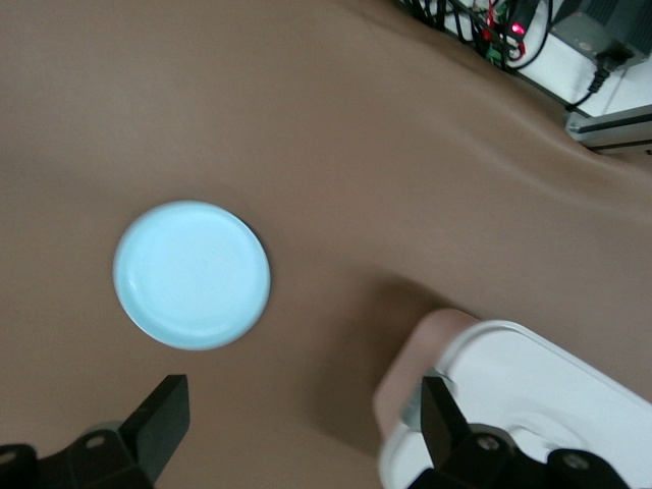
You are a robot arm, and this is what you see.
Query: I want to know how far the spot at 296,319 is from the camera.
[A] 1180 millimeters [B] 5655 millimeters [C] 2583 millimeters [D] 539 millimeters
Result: [D] 539 millimeters
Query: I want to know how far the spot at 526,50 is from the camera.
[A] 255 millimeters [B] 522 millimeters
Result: [B] 522 millimeters
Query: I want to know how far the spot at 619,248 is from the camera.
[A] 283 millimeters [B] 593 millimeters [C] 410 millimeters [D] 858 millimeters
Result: [B] 593 millimeters
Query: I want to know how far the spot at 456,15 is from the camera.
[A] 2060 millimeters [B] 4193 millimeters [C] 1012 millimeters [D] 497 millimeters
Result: [D] 497 millimeters
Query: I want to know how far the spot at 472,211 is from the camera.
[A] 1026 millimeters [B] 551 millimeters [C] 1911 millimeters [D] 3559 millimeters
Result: [B] 551 millimeters
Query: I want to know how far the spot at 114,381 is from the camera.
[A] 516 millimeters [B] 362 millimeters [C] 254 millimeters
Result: [A] 516 millimeters
